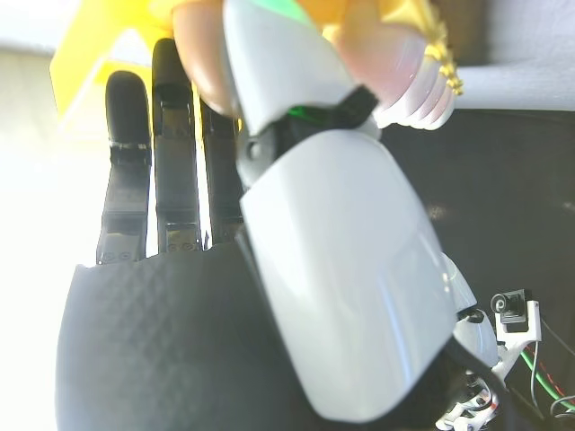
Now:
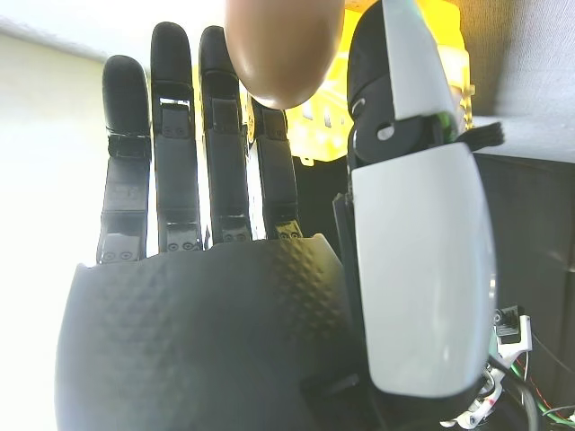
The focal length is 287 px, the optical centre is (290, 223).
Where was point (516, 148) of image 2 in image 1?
[521, 100]
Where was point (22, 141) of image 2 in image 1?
out of view
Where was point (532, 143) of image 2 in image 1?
[539, 92]
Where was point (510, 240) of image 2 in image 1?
[518, 202]
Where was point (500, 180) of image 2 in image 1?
[506, 137]
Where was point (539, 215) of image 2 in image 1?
[550, 172]
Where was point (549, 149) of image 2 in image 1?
[560, 98]
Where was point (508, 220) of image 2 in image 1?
[516, 180]
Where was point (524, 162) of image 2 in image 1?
[532, 114]
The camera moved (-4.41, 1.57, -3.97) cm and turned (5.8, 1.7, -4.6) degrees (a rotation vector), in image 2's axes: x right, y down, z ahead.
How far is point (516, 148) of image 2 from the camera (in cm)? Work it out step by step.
In image 1: (521, 100)
Lens distortion: too large to triangulate
Depth by eye: about 47.6 cm
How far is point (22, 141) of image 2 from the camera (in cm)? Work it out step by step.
In image 1: out of view, so can't triangulate
Depth by eye: about 27.6 cm
